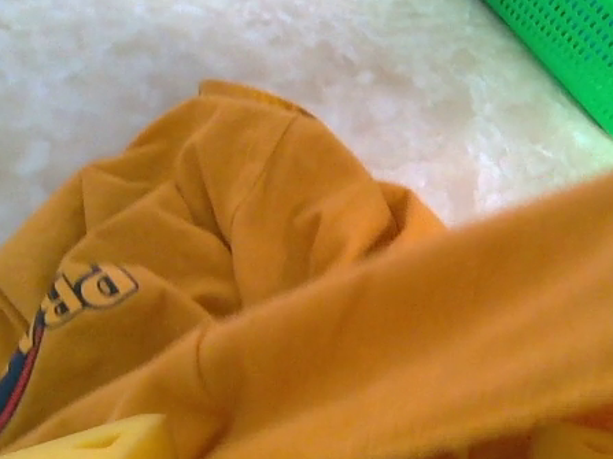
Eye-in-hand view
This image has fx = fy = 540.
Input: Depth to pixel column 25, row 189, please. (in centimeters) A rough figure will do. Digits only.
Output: 31
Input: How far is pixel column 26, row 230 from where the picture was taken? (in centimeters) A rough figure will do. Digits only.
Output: 28
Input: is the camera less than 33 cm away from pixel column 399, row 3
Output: nope
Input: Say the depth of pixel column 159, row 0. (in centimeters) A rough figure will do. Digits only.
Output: 40
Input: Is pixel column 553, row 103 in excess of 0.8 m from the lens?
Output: nope
